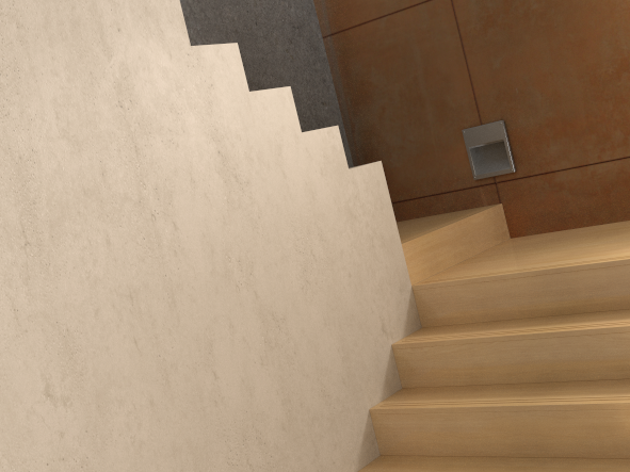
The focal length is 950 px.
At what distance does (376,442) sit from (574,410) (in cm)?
80

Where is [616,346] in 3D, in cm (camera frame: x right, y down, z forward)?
(101, 37, 332)

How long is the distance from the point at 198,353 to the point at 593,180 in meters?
2.36

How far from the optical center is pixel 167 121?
9.85ft

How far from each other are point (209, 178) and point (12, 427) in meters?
1.09

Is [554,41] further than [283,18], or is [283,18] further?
[283,18]

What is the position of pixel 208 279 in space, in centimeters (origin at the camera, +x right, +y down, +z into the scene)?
(-35, 14, 305)

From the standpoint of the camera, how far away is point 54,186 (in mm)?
2605

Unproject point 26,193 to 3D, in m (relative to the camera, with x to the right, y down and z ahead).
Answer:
(-0.79, -0.12, 2.52)

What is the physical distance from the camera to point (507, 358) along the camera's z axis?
3559 millimetres

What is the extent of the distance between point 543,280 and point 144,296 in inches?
64.0

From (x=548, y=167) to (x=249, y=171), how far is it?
1898mm

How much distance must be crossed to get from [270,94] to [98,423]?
1407mm

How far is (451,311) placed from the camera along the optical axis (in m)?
3.94

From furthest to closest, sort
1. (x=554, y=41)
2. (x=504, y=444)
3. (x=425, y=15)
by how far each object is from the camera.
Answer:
1. (x=425, y=15)
2. (x=554, y=41)
3. (x=504, y=444)

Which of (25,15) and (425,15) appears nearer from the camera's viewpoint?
(25,15)

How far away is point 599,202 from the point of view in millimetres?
4538

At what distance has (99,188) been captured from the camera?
2736 mm

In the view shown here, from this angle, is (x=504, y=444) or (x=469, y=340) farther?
(x=469, y=340)

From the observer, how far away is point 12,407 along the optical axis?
2.40m

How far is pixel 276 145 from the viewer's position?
3.44 m

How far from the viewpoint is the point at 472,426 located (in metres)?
3.41

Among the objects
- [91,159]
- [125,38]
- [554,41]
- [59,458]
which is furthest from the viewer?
[554,41]
